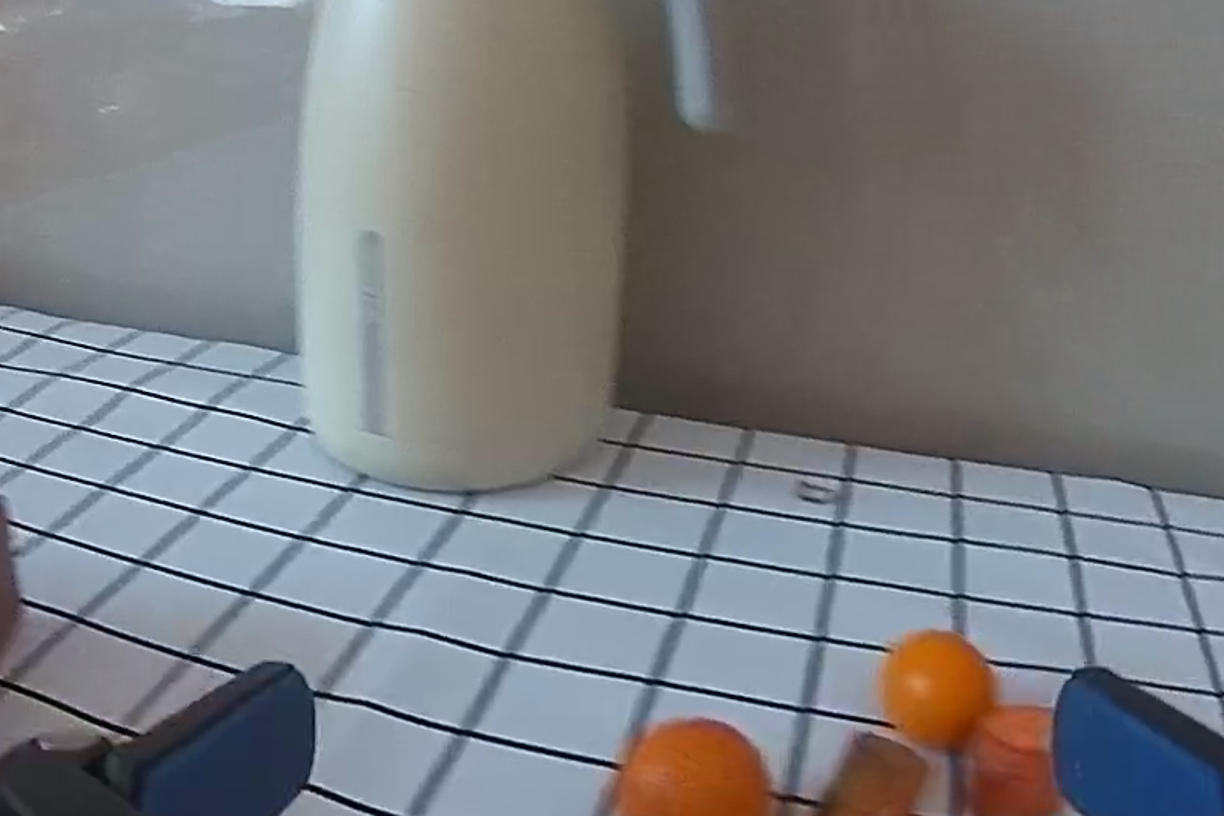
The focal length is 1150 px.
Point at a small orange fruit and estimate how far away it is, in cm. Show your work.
Location: (694, 799)
Opposite edges: (616, 798), (773, 798)
Size in the image = 773 - 616 = 157 px
Actual size ≈ 3.9 cm
Depth = focal length · actual size / size in the image = 1150 · 3.9 / 157 = 28.6 cm
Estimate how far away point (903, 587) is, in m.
0.419
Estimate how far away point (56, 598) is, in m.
0.356
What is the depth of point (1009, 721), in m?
0.310
